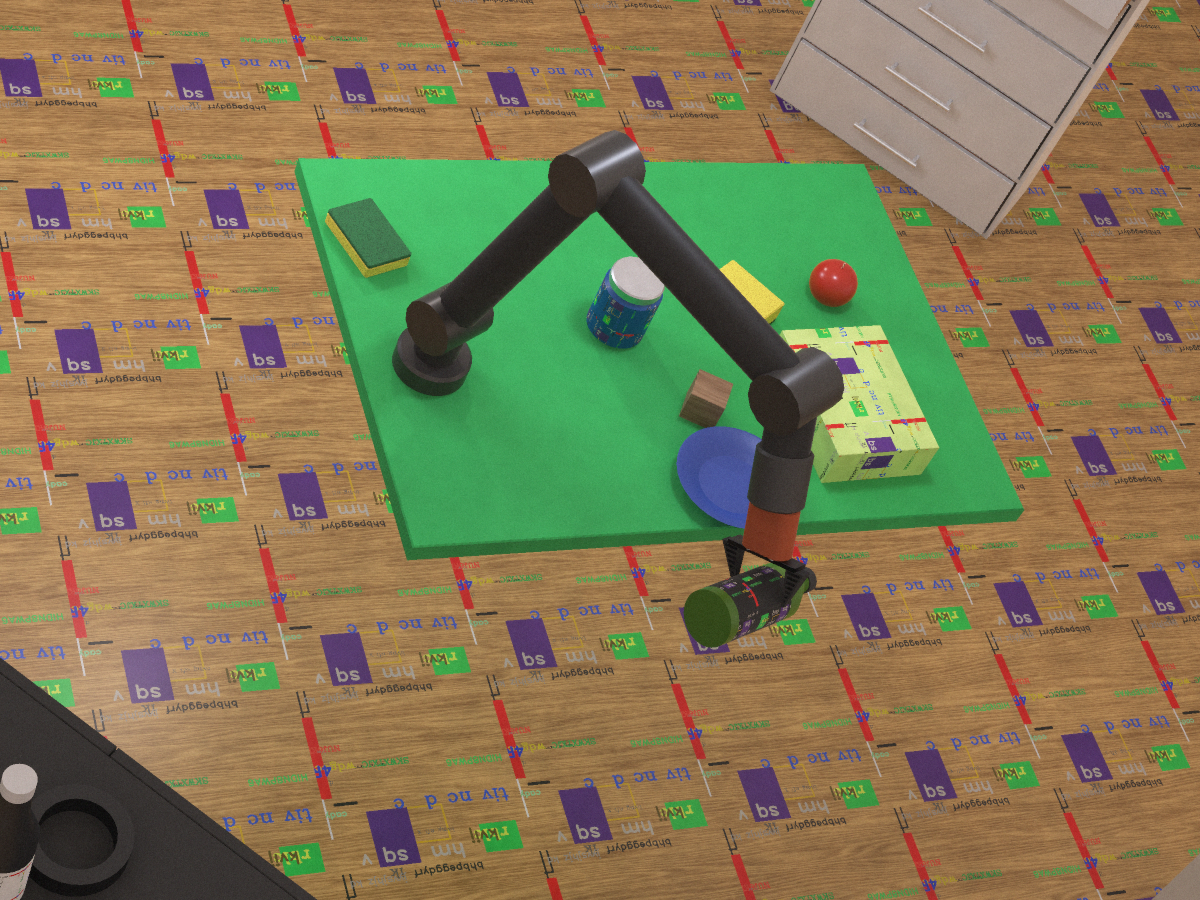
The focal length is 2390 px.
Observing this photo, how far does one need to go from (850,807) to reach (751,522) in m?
1.28

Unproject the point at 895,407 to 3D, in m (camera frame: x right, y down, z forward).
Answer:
(0.392, -0.056, 3.173)

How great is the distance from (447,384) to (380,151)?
1.59 meters

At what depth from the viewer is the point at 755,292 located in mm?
3257

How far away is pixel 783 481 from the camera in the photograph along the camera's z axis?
8.838ft

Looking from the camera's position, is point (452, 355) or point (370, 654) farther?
point (370, 654)

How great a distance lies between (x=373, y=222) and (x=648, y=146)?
66.43 inches

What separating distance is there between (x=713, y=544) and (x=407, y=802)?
802 mm

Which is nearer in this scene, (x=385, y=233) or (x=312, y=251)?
(x=385, y=233)

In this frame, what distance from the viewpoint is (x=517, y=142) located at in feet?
15.18

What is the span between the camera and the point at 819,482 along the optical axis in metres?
3.13

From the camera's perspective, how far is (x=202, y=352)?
13.312 ft

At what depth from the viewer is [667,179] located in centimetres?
339.9

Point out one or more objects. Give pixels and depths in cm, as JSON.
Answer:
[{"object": "jar", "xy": [625, 303], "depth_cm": 309.6}, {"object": "plate", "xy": [718, 471], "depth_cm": 308.1}]

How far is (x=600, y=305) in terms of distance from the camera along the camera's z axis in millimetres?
3125

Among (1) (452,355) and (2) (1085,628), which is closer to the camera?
(1) (452,355)

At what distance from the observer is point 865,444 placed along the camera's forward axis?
3.11 meters

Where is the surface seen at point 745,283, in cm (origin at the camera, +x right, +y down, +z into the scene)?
(19.9, -22.7, 326.2)
